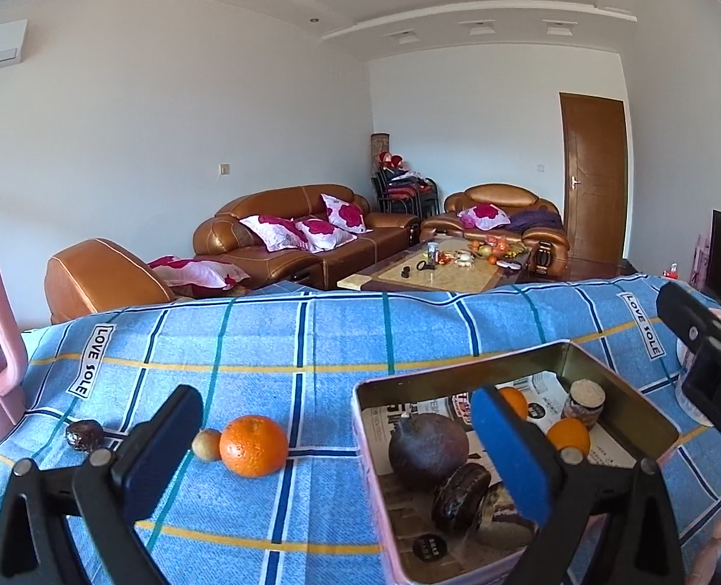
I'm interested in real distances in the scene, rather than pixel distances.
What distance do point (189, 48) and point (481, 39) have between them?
3.38 meters

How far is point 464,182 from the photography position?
3859 millimetres

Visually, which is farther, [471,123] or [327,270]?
[471,123]

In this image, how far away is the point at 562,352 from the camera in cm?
24.9

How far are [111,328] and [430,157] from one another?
14.070 ft

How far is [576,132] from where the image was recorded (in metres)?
2.97

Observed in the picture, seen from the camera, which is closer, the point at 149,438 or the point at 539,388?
the point at 149,438

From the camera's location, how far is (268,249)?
6.952 feet

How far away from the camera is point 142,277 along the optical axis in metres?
0.88

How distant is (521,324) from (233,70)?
3.05 metres

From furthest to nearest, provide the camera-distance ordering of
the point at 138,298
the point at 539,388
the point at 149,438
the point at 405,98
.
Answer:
the point at 405,98, the point at 138,298, the point at 539,388, the point at 149,438

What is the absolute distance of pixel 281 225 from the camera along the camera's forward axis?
218.9 centimetres

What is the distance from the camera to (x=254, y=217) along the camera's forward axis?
7.387ft

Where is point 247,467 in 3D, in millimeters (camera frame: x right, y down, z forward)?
(-69, 111, 174)

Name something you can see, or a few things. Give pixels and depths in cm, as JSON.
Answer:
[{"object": "large orange", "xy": [253, 445], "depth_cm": 17.8}, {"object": "dark date-like fruit", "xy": [83, 435], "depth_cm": 16.7}, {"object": "small tan fruit", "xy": [206, 444], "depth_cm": 18.8}, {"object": "dark purple fruit", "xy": [427, 449], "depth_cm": 16.1}, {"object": "small cake cup", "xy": [583, 402], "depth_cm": 19.0}, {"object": "pink tin", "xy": [450, 373], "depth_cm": 23.1}]

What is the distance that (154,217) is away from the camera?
6.364 feet

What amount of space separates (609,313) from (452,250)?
5.683 ft

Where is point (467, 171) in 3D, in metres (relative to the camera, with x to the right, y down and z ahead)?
(1.389, -1.543, 3.796)
